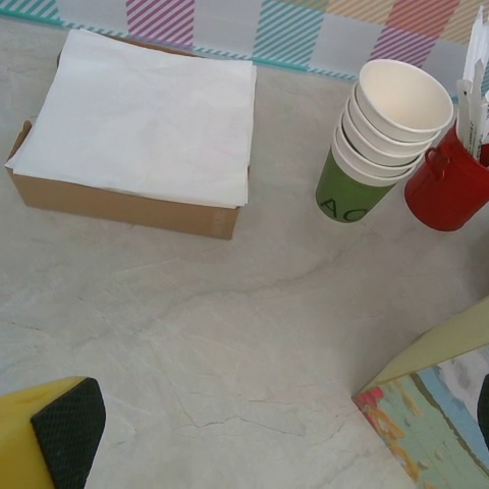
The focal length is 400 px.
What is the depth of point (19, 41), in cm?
49.1
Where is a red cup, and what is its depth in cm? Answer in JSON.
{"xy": [450, 185], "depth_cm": 44.6}
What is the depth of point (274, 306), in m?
0.403
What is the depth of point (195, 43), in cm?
57.6
